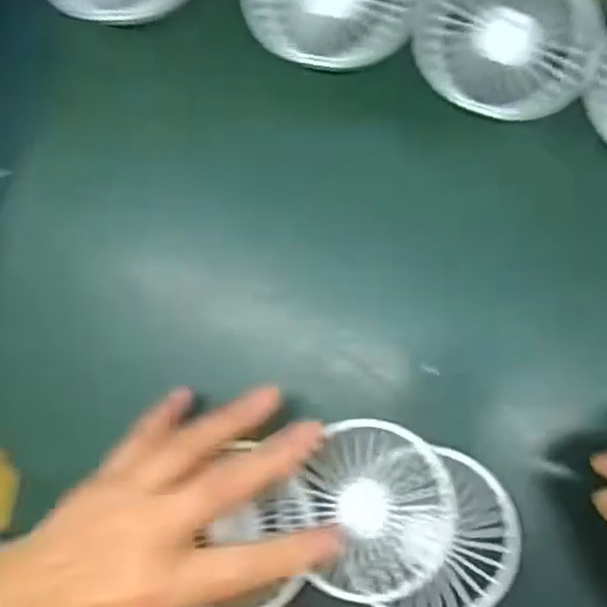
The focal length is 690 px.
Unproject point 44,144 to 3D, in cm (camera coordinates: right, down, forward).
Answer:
(-17.9, -11.0, 49.0)

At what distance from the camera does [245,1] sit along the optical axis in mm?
396

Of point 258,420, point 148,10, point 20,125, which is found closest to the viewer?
point 258,420

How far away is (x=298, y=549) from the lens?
0.304 meters

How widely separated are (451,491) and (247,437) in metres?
0.104

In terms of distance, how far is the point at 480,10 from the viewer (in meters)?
0.374

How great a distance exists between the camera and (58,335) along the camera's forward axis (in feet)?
1.862

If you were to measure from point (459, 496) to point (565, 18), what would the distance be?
25.6 centimetres

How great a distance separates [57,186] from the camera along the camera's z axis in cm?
51.1

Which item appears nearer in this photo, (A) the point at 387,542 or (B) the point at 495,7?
(A) the point at 387,542

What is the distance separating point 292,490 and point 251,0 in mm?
272

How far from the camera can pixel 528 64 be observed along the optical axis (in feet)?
1.205

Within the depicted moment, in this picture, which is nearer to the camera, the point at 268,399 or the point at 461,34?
the point at 268,399

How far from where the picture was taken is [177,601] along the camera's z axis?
305mm

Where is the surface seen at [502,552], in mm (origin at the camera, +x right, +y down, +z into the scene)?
(99, 124, 333)

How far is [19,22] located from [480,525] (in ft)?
1.333

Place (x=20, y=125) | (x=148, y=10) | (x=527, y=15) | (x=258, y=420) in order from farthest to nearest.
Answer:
(x=20, y=125) → (x=148, y=10) → (x=527, y=15) → (x=258, y=420)

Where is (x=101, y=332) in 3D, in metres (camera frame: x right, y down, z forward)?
(-0.167, 0.024, 0.580)

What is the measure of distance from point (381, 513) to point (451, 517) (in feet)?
0.113

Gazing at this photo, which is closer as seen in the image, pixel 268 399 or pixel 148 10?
pixel 268 399

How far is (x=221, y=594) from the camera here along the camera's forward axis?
1.004 ft

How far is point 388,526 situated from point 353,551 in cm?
2.2

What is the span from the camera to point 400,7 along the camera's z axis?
37.3cm
